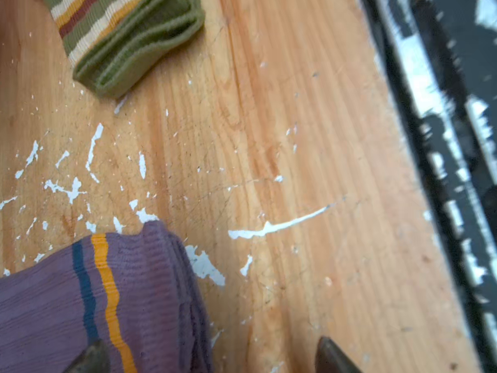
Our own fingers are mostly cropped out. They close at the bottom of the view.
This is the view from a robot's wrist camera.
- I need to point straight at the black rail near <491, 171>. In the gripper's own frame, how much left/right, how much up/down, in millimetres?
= right 117, up 45
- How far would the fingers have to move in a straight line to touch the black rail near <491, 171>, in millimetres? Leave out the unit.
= 133
